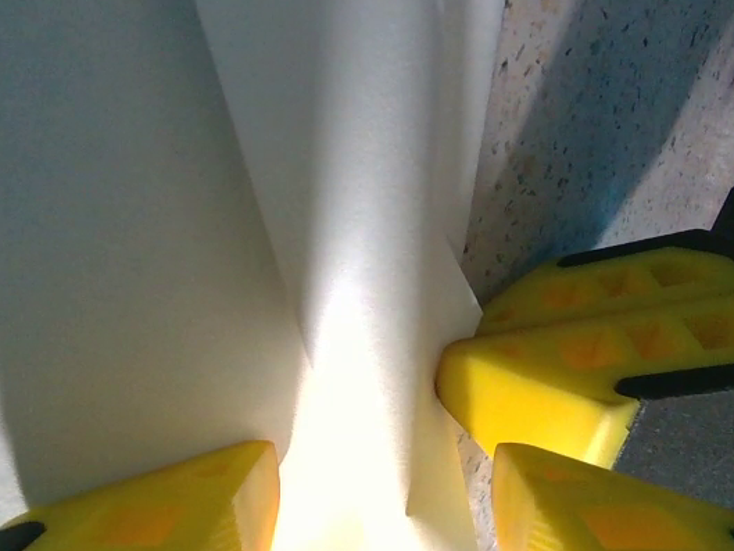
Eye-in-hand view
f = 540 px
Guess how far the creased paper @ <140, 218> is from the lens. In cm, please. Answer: 6.5 cm.
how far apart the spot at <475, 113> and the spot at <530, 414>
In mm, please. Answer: 57 mm.
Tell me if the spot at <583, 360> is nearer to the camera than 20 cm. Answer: Yes.
